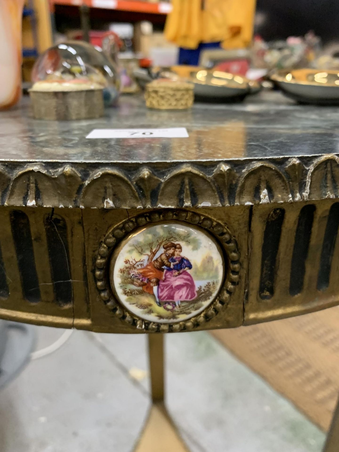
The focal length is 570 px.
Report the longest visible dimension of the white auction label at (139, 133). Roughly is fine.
around 0.08 m
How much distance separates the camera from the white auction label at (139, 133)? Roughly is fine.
around 0.46 m
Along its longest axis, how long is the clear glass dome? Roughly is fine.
around 0.09 m
